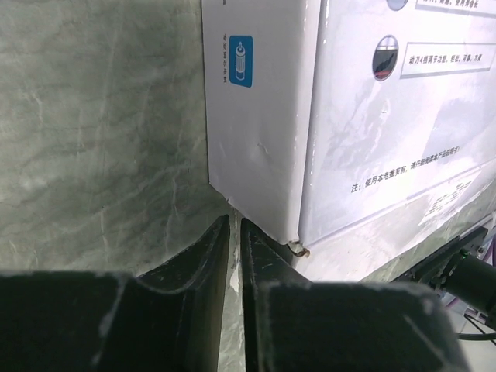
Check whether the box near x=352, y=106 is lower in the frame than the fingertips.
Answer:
No.
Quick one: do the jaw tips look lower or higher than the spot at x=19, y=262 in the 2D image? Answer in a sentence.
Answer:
In the 2D image, the jaw tips appear higher than the spot at x=19, y=262.
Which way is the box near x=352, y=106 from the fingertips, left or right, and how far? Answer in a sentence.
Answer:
The TCP must translate sideways to align with the box near x=352, y=106, by 4.0 cm to the right.
